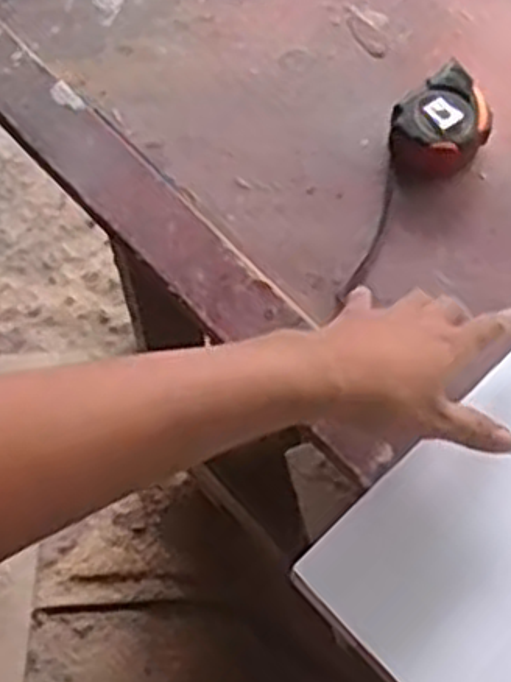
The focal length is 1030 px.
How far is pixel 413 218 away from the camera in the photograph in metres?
0.747

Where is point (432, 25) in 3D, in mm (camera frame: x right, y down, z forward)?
(146, -261, 825)

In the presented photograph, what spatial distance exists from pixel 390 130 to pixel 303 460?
504 millimetres

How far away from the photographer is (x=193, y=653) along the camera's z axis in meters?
1.475

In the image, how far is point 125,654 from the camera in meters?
1.491

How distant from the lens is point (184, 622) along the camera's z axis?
1.488 metres

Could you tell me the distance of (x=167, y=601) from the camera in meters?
1.506

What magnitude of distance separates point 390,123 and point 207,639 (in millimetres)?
923

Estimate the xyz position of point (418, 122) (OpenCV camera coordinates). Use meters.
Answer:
(0.120, -0.162, 0.746)

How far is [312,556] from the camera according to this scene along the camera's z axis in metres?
0.610

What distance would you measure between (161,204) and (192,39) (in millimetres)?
184

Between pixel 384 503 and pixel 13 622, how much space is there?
102.8cm

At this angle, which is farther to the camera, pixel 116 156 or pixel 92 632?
pixel 92 632

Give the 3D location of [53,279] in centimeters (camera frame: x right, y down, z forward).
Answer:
(-33.7, -10.6, 176.0)

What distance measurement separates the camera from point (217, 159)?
2.567 feet

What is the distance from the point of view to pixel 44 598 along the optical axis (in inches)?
60.47

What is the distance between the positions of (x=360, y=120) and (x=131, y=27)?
0.677 ft

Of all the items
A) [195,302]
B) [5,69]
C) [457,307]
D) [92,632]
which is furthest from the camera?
[92,632]

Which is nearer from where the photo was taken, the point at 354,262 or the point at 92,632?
the point at 354,262

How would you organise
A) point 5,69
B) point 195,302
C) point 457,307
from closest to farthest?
point 457,307, point 195,302, point 5,69

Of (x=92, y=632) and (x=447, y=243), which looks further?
(x=92, y=632)

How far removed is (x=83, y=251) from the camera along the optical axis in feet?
5.806

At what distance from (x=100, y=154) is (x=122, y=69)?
0.108m
